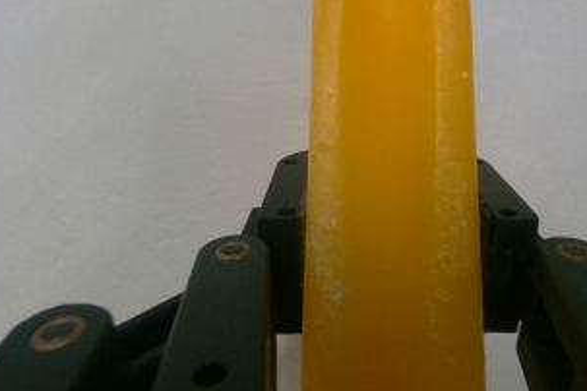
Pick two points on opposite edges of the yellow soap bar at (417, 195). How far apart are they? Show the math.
Actual size ≈ 3.2 cm
Opposite edges: (308, 195), (477, 195)
Size in pixels = 477 − 308 = 169 px
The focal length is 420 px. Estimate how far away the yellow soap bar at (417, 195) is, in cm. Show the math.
Depth = focal length × actual size ÷ size in pixels = 420 × 3.2 ÷ 169 = 8.0 cm
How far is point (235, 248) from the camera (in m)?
0.08
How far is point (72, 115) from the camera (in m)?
0.14
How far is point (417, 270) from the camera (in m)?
0.07
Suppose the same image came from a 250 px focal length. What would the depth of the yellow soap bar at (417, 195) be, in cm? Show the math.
Depth = focal length × actual size ÷ size in pixels = 250 × 3.2 ÷ 169 = 4.7 cm
